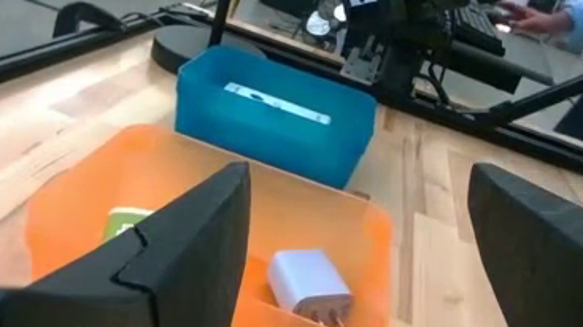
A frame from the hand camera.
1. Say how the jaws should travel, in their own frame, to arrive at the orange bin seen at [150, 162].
4.8in to the left, 4.1in down, 8.4in forward.
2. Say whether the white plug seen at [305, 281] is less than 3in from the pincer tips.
No.
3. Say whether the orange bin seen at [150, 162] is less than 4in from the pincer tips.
No.
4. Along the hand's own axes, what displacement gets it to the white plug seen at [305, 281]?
0.7in to the left, 5.8in down, 5.8in forward.
